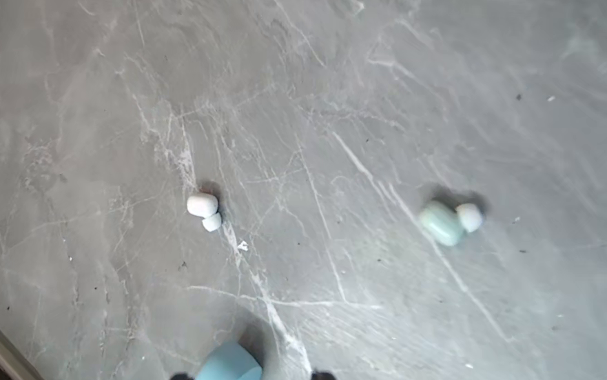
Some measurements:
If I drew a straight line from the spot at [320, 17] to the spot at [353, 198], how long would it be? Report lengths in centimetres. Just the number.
9.8
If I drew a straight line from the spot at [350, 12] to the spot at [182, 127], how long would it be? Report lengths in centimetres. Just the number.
13.7
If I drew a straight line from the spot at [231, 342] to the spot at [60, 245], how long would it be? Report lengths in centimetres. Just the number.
18.7
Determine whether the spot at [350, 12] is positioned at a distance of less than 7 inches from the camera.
no
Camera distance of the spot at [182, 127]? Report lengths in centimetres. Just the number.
31.5
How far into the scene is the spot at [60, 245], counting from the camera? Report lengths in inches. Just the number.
15.3
